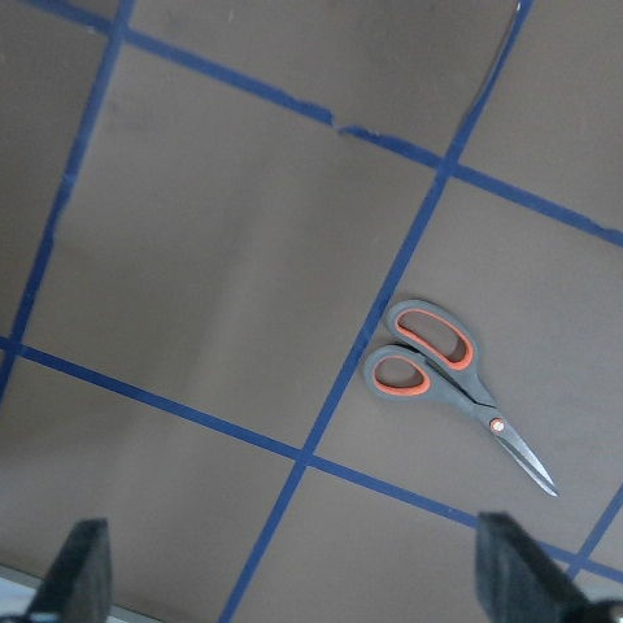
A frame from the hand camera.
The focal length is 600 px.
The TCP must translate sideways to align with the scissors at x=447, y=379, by 13.6 centimetres to the right.
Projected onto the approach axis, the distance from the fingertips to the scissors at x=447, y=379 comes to 28.9 centimetres.
